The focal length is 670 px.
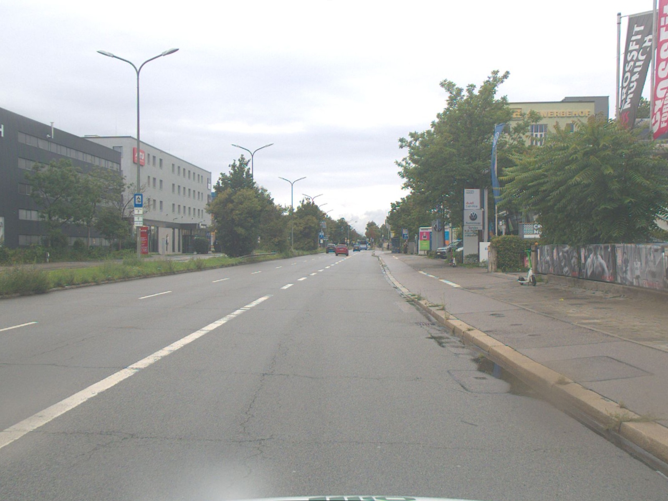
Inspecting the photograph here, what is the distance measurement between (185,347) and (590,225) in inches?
487

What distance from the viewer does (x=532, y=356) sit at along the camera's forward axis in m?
9.61

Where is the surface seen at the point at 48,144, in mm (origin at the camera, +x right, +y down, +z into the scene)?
(-27548, -9774, 64618)

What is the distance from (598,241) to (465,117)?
23.2 meters

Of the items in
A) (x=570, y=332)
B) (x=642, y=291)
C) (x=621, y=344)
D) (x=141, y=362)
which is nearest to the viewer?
(x=141, y=362)

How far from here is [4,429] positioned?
593 cm

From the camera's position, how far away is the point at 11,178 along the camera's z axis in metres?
58.2

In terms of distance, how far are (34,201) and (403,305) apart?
47.9m

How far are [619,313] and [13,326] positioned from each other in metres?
12.4

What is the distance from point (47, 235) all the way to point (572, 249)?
5112 centimetres

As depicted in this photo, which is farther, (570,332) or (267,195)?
(267,195)

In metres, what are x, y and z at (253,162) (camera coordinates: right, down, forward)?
(-7.60, -7.97, 63.53)

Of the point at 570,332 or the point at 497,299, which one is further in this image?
the point at 497,299

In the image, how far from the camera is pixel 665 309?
1441 cm

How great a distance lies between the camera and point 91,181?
6885 cm

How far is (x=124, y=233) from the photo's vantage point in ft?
238

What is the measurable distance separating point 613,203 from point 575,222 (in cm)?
338

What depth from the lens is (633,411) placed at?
6438 millimetres

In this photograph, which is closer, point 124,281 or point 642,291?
point 642,291

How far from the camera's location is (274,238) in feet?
244

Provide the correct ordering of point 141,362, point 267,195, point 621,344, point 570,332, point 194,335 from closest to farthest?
1. point 141,362
2. point 621,344
3. point 570,332
4. point 194,335
5. point 267,195

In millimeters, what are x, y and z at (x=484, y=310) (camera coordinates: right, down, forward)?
(3624, 1385, 16272)

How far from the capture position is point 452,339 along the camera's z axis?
1266cm
